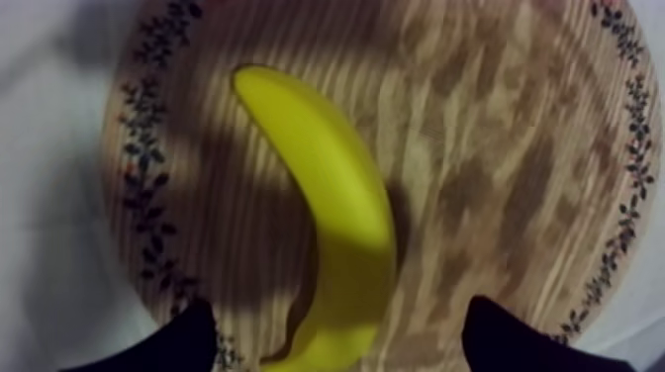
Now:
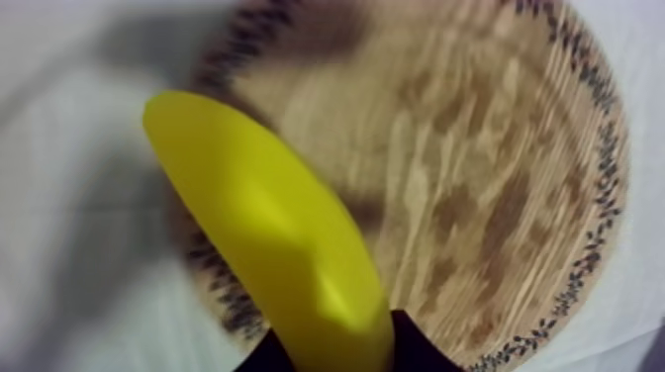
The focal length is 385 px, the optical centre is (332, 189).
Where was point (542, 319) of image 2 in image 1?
[573, 310]
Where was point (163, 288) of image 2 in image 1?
[135, 318]
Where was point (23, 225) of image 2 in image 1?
out of view
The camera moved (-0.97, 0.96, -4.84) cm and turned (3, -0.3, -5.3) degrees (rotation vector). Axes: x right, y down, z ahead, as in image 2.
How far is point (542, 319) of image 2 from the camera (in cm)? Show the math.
Same point in image 1: (573, 310)
Lens distortion: too large to triangulate
Estimated depth ≈ 29.5 cm
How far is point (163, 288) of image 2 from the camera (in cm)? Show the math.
Same point in image 1: (135, 318)
Lens distortion: too large to triangulate
Estimated depth ≈ 26.6 cm
